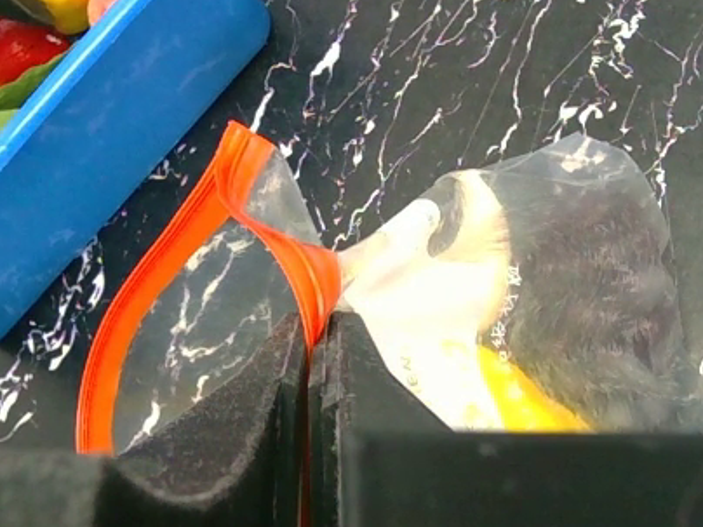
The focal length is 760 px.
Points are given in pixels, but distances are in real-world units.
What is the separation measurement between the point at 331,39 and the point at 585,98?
18.7 cm

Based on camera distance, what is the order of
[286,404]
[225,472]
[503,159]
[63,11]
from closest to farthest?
[225,472] → [286,404] → [503,159] → [63,11]

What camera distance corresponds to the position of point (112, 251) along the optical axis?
0.551 m

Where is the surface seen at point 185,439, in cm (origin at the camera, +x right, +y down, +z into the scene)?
(-1.9, 2.0, 8.6)

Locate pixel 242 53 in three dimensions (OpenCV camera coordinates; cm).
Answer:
(-7.6, -14.8, 52.7)

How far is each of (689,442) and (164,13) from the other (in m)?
0.465

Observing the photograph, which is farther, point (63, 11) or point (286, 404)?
point (63, 11)

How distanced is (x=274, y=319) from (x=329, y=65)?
6.95 inches

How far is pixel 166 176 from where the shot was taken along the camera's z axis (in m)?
0.549

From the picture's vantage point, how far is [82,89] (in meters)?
0.449

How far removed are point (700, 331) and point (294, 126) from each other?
0.282 meters

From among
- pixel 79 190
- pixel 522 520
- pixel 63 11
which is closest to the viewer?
pixel 522 520

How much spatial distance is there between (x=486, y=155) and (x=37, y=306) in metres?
0.355

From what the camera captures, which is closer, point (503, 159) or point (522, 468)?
point (522, 468)

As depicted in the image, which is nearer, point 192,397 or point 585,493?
point 585,493

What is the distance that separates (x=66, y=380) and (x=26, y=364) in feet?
0.150

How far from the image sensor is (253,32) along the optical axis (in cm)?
52.2

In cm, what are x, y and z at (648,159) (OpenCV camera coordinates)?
(15.3, -5.4, 38.7)

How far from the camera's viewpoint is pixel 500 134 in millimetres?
432

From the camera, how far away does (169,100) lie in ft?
1.666

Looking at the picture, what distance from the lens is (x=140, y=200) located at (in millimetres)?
554

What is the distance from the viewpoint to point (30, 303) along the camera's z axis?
22.21 inches

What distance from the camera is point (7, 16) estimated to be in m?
0.497
